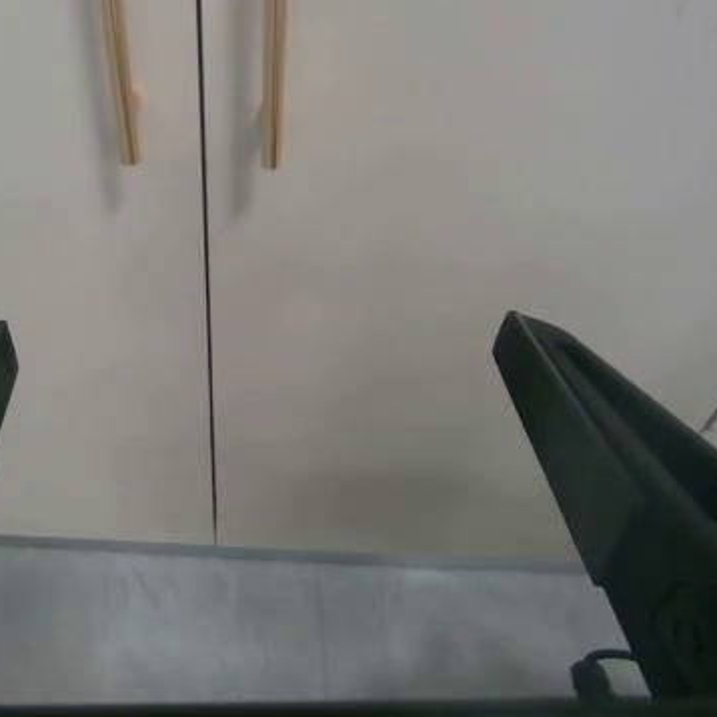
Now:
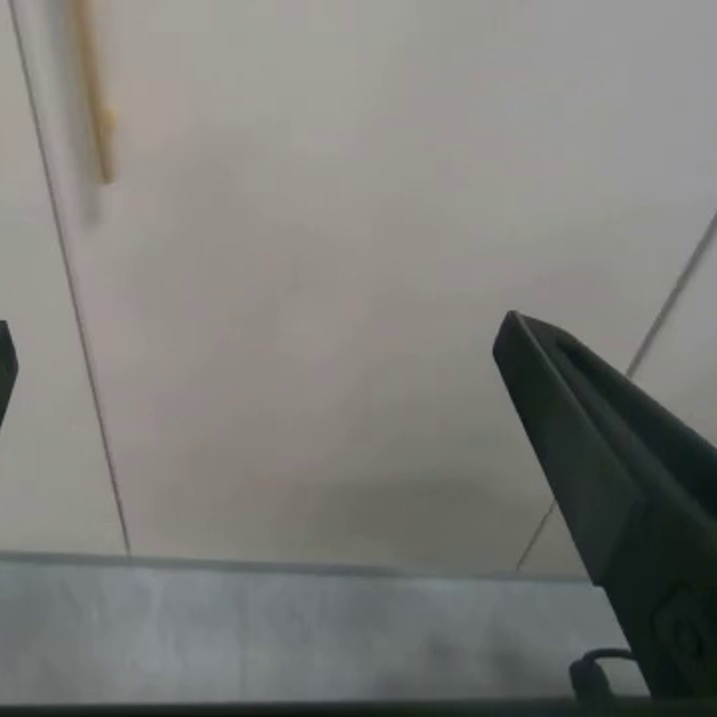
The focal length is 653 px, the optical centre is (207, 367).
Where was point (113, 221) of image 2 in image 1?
[254, 214]
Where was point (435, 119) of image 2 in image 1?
[585, 115]
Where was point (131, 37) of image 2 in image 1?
[302, 35]
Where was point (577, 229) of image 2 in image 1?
[706, 221]
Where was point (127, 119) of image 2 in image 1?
[285, 114]
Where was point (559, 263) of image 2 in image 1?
[683, 254]
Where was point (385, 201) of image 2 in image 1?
[524, 194]
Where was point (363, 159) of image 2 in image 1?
[509, 154]
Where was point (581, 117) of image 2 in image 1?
out of view
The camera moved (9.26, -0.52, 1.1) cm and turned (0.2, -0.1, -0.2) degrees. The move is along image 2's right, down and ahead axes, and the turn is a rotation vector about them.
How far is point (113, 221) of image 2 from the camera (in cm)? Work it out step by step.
In image 1: (254, 214)
Lens distortion: small
Corrected for the turn = (254, 214) rotated by (-0.2, 0.1, 0.2) degrees = (256, 217)
Shift in x = 256 - 113 = 143 px
Pixels from centre = 256 - 207 = 49 px
Depth = (focal length * move right - pixels from centre * move ahead) / shift = (653 * 9.26 - 49 * 1.1) / 143 = (6046.78 - 53.9) / 143 = 5992.88 / 143 = 41.9 cm
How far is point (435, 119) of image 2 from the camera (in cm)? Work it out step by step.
In image 1: (585, 115)
Lens distortion: too large to triangulate
Depth: about 35.7 cm
